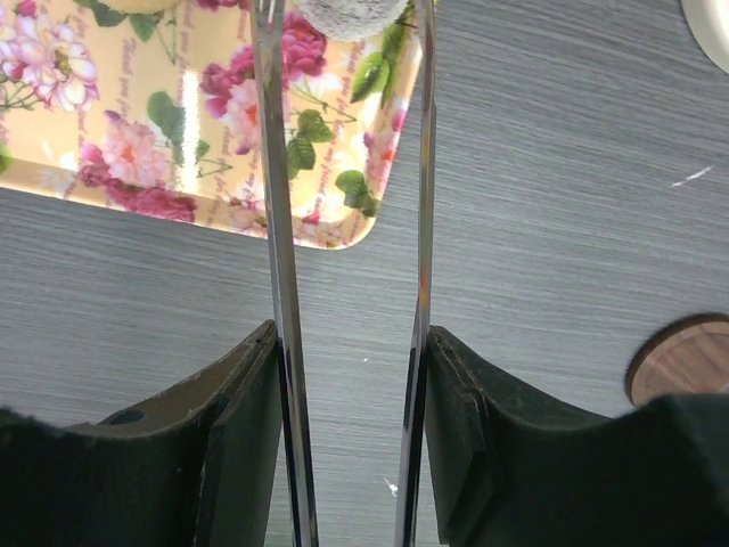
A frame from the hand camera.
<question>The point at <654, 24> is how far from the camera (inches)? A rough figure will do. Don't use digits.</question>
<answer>nine inches</answer>
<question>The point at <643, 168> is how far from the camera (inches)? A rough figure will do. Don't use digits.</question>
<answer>ten inches</answer>
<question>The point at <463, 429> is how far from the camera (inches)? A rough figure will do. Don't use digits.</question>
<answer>three inches</answer>
